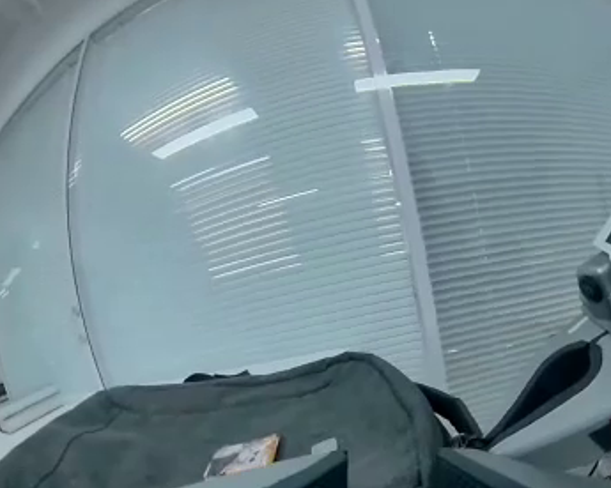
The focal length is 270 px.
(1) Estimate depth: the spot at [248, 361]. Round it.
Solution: about 72cm
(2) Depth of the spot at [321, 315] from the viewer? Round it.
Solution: about 68cm
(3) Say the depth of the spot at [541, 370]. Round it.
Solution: about 11cm
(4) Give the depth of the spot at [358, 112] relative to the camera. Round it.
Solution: about 71cm
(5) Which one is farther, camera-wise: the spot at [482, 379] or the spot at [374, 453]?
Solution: the spot at [482, 379]
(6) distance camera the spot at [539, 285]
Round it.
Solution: about 53cm
